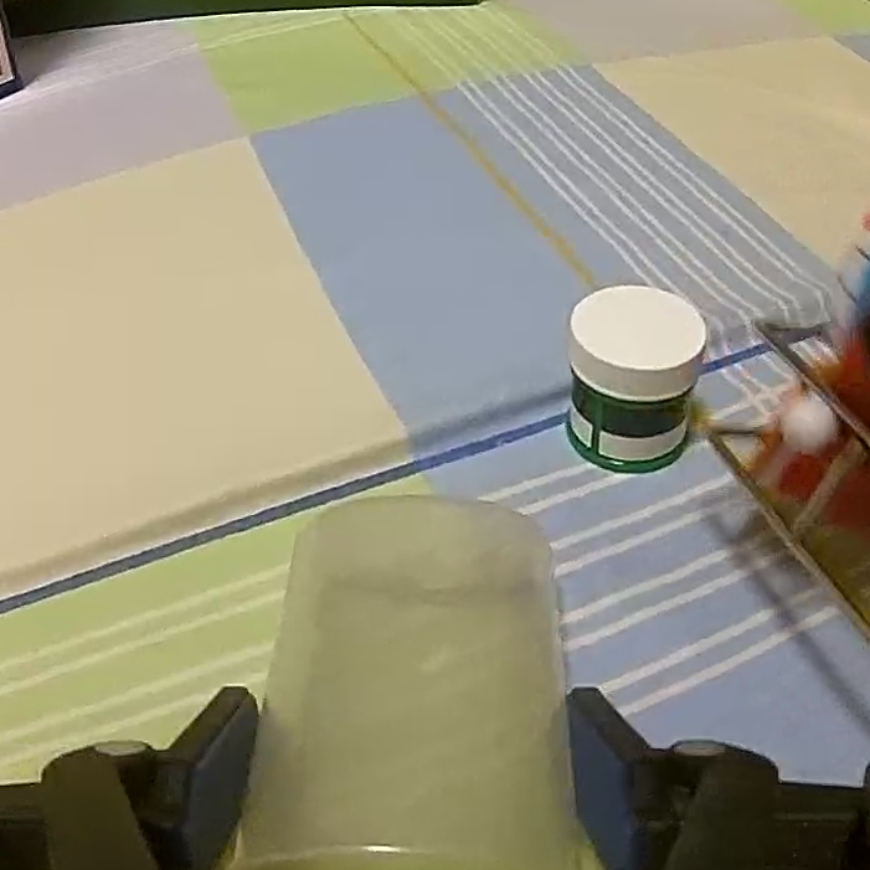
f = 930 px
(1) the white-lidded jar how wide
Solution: Something like 0.027 m.
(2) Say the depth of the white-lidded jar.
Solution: The white-lidded jar sits about 0.194 m away.
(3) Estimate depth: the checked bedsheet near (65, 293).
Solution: The checked bedsheet sits about 0.263 m away.
